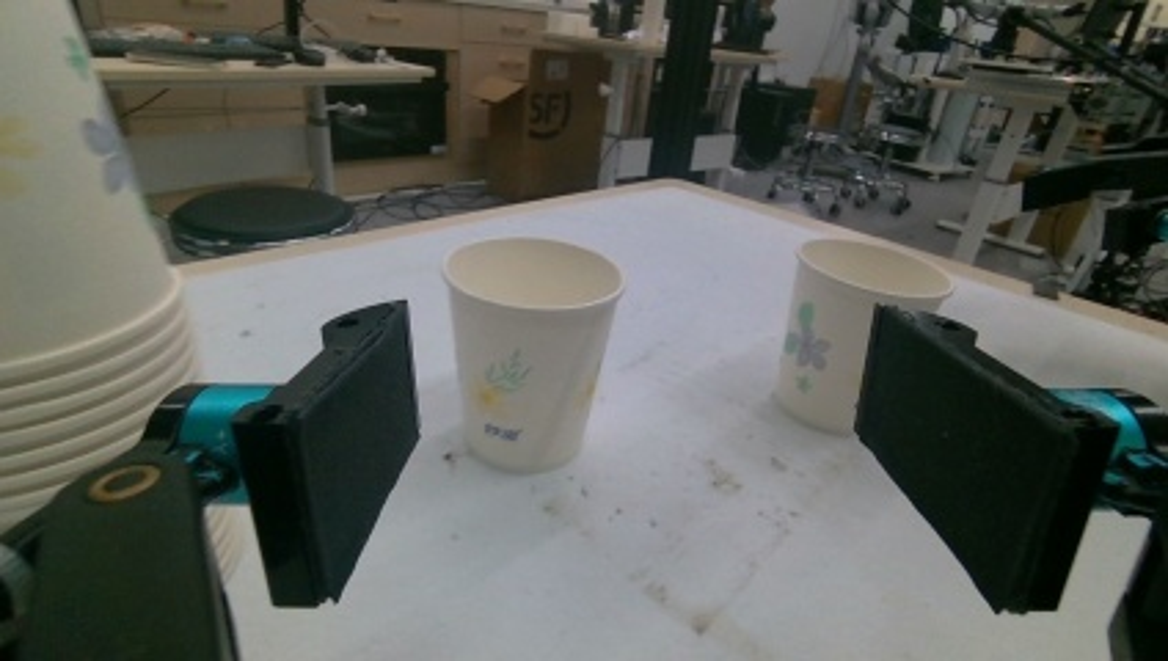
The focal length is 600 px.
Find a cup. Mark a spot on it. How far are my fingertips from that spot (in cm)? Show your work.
Where the fingertips would meet: pixel (639, 362), depth ≈ 11.2 cm
Cup: pixel (538, 287), depth ≈ 26.4 cm
Forward = object depth - fingertip depth = 26.4 - 11.2 = 15.2 cm
Right of the fingertips ≈ -3.0 cm
Down from the fingertips ≈ -2.4 cm
Distance = √(forward² + right² + down²) = √(15.2² + (-3.0)² + (-2.4)²) = 15.7 cm
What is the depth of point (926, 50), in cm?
384.4
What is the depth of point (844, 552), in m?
0.225
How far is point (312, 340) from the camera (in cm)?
32.0
